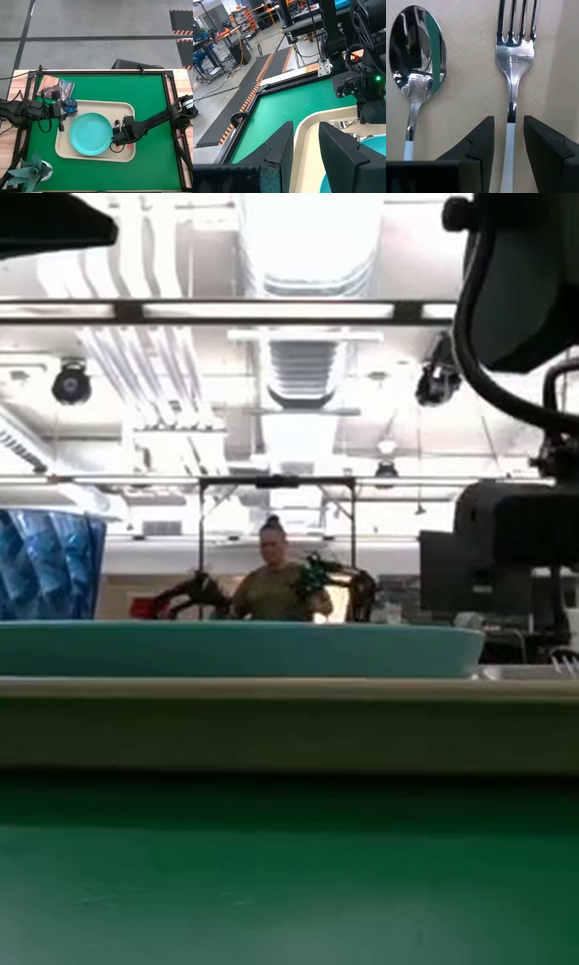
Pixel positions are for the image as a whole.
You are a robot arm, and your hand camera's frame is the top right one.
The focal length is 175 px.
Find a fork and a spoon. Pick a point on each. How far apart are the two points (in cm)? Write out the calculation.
Fork: pixel (515, 43), depth ≈ 11.1 cm
Spoon: pixel (416, 56), depth ≈ 10.5 cm
Offset across the image ≈ 6.1 cm
Depth offset = 11.1 - 10.5 = 0.6 cm
Distance = sqrt(offset across the image^2 + depth offset^2) = sqrt(6.1^2 + 0.6^2) = 6.1 cm
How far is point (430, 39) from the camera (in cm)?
10.4
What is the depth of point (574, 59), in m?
0.118
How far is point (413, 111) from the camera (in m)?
0.111
